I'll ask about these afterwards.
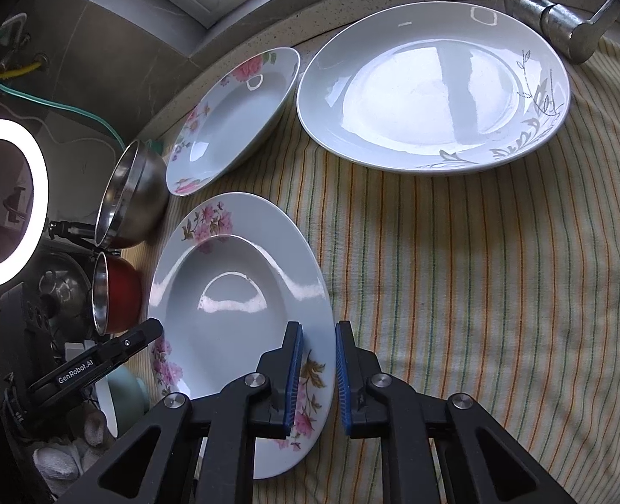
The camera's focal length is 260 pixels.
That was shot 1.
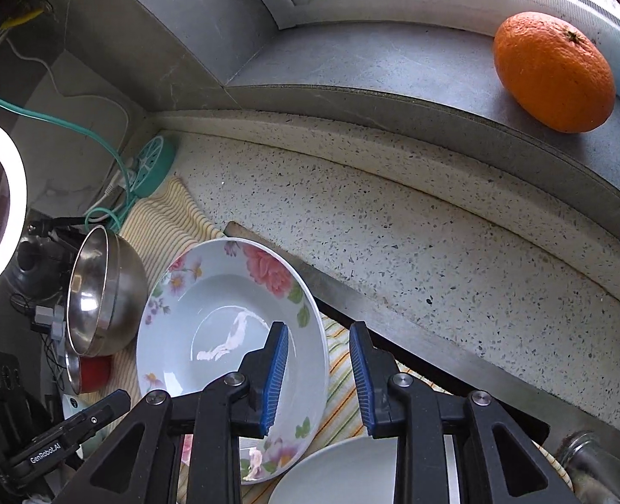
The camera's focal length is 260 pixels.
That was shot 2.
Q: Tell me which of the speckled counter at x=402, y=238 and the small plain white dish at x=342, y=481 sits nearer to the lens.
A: small plain white dish
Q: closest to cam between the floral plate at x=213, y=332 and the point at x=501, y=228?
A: point at x=501, y=228
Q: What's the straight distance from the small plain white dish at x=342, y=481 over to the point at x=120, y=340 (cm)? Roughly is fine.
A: 23
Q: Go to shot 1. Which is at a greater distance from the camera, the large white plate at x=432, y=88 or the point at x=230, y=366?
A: point at x=230, y=366
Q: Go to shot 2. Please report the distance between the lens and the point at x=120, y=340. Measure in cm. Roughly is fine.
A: 20
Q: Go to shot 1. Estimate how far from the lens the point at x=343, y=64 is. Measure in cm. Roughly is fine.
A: 17
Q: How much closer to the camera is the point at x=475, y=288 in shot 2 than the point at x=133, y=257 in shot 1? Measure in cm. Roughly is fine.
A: 17
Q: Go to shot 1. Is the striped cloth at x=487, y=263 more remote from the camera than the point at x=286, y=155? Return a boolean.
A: False
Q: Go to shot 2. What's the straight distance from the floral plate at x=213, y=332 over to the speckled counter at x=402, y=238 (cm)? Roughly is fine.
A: 17
